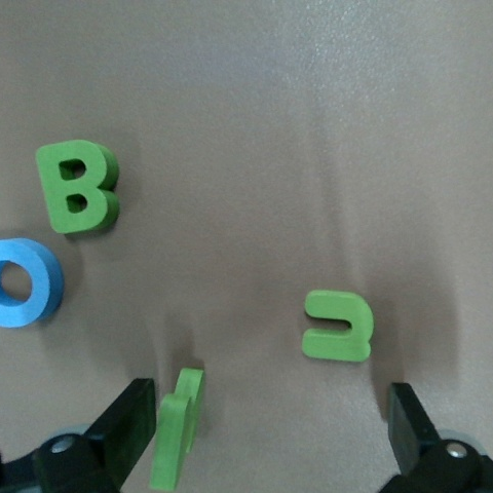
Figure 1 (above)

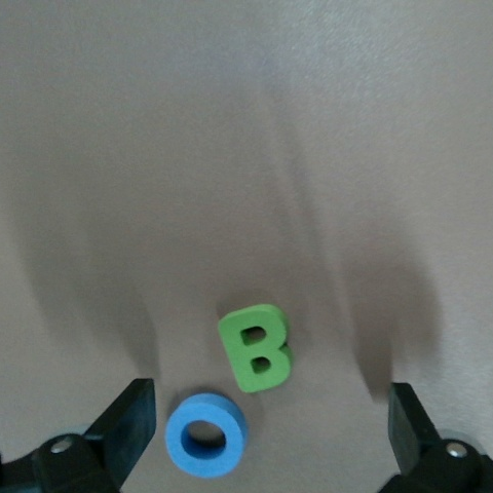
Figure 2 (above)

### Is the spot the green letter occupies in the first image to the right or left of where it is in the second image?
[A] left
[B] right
A

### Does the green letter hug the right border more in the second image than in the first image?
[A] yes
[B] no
A

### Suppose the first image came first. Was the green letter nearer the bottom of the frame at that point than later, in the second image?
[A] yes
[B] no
B

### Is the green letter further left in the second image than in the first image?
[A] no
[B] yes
A

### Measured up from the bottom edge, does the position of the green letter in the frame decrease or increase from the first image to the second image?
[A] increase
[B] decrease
B

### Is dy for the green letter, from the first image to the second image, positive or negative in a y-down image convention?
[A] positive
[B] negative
A

